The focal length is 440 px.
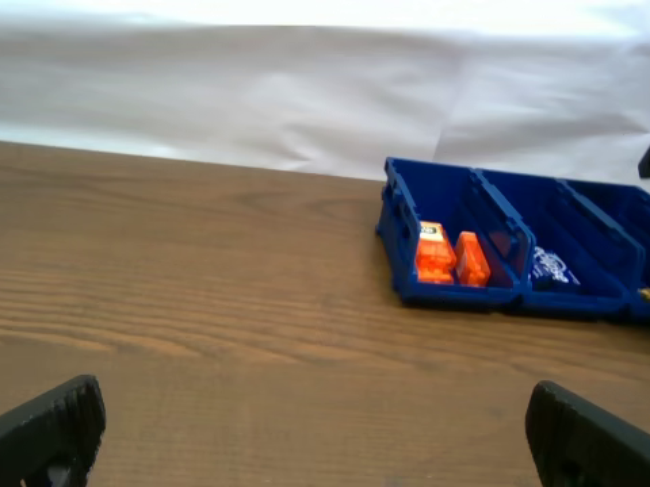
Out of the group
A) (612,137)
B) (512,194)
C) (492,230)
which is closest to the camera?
(492,230)

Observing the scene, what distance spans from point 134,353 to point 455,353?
0.25m

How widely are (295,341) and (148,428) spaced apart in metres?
0.12

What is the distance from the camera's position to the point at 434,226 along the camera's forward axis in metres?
0.46

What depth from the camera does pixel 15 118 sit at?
0.58m

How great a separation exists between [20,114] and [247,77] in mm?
314

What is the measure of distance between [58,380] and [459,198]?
1.395 ft

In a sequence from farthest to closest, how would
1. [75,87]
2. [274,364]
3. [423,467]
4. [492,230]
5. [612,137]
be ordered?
1. [612,137]
2. [75,87]
3. [492,230]
4. [274,364]
5. [423,467]

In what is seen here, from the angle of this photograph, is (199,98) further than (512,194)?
Yes

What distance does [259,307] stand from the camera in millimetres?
374

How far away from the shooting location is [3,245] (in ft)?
1.29

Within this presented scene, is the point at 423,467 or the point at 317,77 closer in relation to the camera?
the point at 423,467

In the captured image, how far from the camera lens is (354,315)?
0.38 m

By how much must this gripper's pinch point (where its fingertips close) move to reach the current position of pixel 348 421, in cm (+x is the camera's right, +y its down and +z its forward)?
(1.9, 8.2, 19.4)

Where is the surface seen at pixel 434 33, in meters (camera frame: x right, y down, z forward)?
(0.135, -0.262, 0.551)

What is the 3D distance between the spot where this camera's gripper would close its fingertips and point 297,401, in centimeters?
21.5

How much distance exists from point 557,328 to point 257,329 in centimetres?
27.4

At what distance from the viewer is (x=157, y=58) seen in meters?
0.55

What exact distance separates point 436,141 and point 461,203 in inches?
5.84

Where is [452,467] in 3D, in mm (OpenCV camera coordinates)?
(79, 139, 274)

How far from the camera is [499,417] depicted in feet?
1.02

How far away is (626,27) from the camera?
56.1cm

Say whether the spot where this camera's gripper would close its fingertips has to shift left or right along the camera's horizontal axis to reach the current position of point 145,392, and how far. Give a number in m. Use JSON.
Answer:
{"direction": "left", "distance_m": 0.115}

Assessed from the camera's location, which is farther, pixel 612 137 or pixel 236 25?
pixel 612 137

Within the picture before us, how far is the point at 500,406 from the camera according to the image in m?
0.32

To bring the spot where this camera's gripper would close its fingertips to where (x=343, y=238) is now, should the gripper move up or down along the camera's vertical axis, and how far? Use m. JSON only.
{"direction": "up", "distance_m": 0.041}

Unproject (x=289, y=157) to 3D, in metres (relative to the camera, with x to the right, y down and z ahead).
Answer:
(-0.052, -0.123, 0.627)
